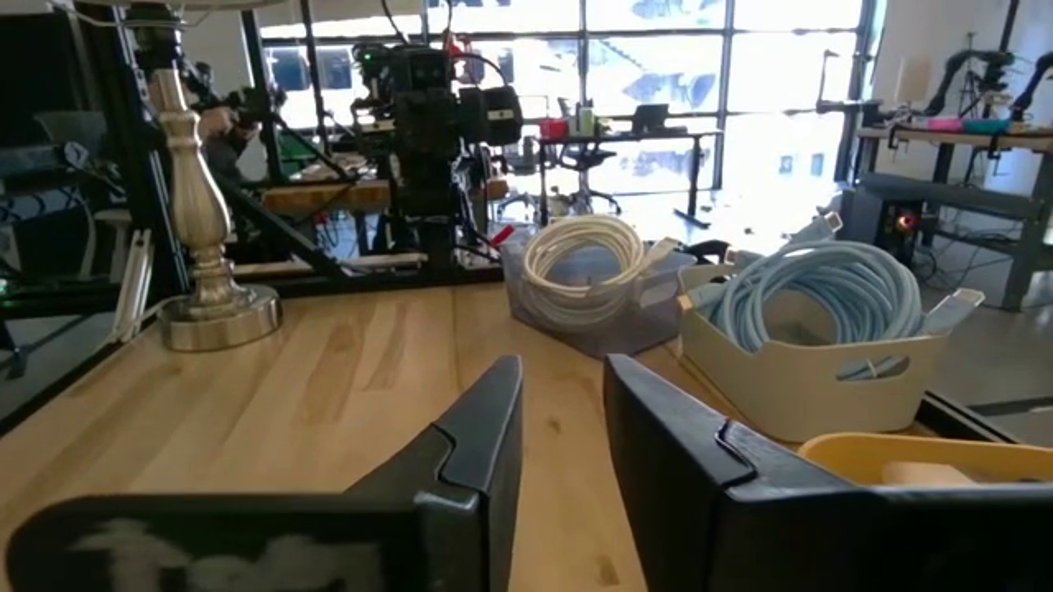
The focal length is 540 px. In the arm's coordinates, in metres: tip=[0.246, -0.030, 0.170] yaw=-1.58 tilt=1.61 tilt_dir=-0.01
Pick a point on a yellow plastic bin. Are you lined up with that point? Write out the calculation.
Yellow plastic bin: at (867, 459)
Going straight down, the gripper lands: below the picture
Error right in the picture ≈ 0.153 m
Error up in the picture ≈ 0.126 m
Picture right, in the arm's axes = (cos(yaw), sin(yaw)) = (cos(-1.58), sin(-1.58)) = (-0.009, -1.000)
Picture up, in the arm's axes = (-sin(yaw), cos(yaw)) = (1.000, -0.009)
Move = error right * picture right + error up * picture up = 0.153 * (-0.009, -1.000) + 0.126 * (1.000, -0.009) = (0.125, -0.154) m
New position = tip + move = (0.246, -0.030) + (0.125, -0.154) = (0.371, -0.184) m
Length of the move = sqrt(0.125^2 + (-0.154)^2) = 0.198 m
Lined up (within 0.02 m)? 0.198 >= 0.02, so no
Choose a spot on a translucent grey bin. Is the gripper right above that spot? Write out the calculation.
Translucent grey bin: at (642, 328)
Going straight down, the gripper lands: below the picture
Error right in the picture ≈ 0.098 m
Error up in the picture ≈ 0.405 m
Picture right, in the arm's axes = (cos(yaw), sin(yaw)) = (cos(-1.58), sin(-1.58)) = (-0.009, -1.000)
Picture up, in the arm's axes = (-sin(yaw), cos(yaw)) = (1.000, -0.009)
Move = error right * picture right + error up * picture up = 0.098 * (-0.009, -1.000) + 0.405 * (1.000, -0.009) = (0.404, -0.102) m
New position = tip + move = (0.246, -0.030) + (0.404, -0.102) = (0.650, -0.132) m
Length of the move = sqrt(0.404^2 + (-0.102)^2) = 0.417 m
Lined up (within 0.02 m)? 0.417 >= 0.02, so no
